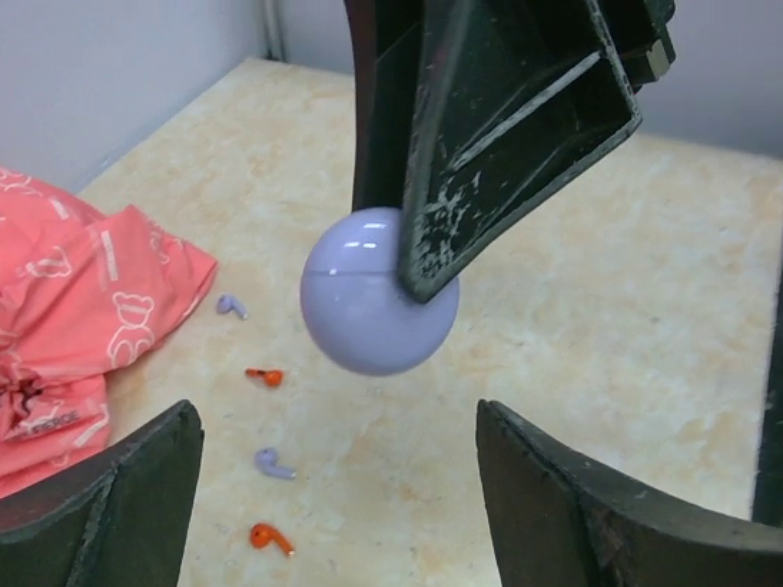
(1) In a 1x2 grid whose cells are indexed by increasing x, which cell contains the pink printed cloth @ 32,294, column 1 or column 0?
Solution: column 0
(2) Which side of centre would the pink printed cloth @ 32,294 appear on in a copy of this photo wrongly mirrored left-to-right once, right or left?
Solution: right
